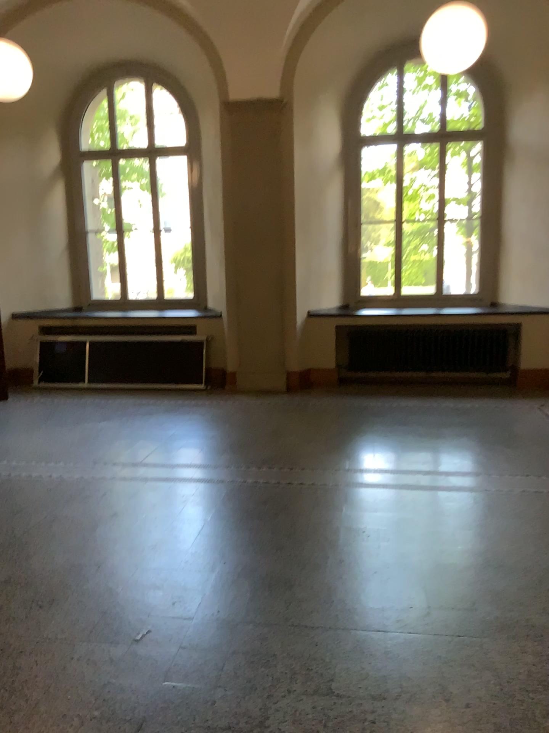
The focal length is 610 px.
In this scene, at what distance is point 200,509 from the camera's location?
371cm

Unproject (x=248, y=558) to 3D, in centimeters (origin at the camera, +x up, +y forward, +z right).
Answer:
(-101, 308, -12)

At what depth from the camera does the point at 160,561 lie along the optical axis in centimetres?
306

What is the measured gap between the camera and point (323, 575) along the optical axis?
114 inches

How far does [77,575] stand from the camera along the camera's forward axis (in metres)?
2.93

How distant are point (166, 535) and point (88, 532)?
443 millimetres

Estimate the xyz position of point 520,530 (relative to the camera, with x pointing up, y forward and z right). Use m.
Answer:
(-0.93, 3.32, 1.35)

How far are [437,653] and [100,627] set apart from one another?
53.3 inches

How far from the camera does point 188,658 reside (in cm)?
231

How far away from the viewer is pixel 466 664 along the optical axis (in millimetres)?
2236

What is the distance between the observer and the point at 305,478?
423 cm

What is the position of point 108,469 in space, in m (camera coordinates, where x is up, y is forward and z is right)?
(-0.81, 4.44, -1.20)

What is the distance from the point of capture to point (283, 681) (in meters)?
2.18

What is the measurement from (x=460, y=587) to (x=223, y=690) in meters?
1.20

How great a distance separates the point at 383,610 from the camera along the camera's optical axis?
2.59 metres
